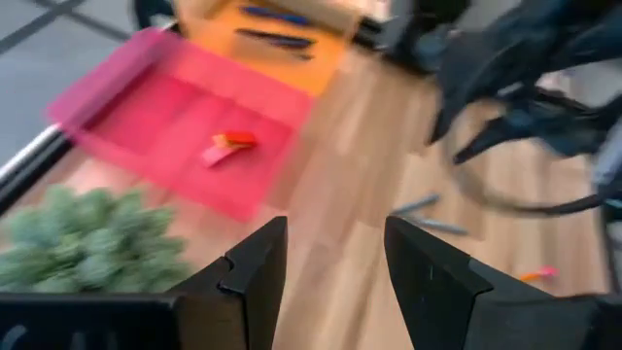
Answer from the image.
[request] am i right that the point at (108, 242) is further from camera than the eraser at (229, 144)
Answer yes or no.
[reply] No
